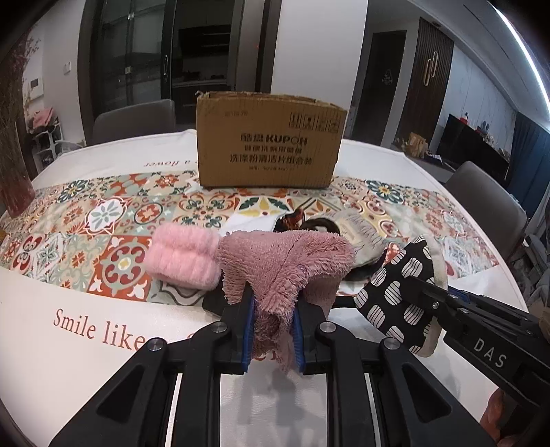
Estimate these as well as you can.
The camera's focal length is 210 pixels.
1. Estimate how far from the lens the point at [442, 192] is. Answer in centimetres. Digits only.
48.8
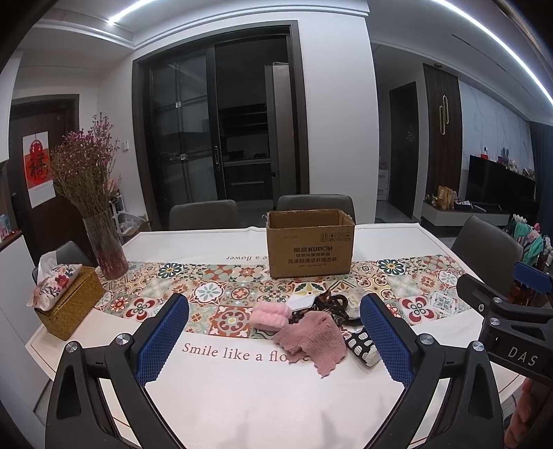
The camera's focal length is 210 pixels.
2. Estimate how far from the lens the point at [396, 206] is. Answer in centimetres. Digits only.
323.0
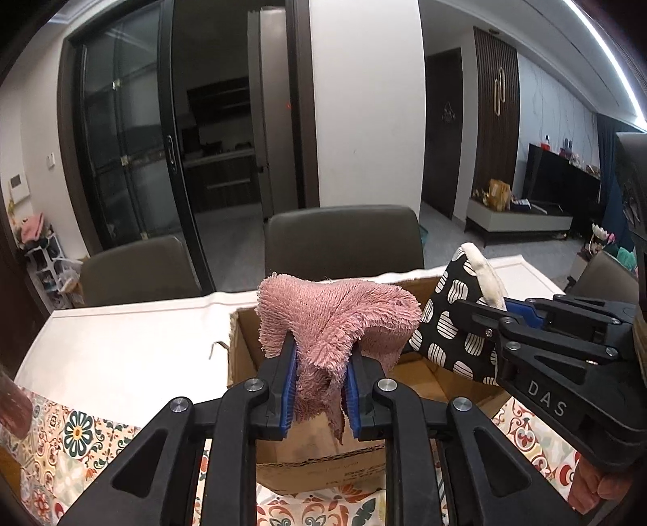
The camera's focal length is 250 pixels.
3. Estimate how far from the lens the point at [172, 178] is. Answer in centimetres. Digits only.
110.1
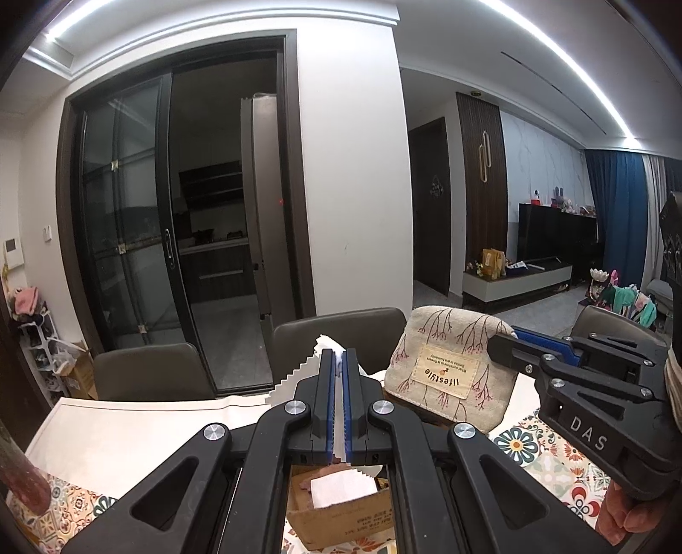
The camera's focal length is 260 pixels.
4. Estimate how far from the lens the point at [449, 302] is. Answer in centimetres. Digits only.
275.1
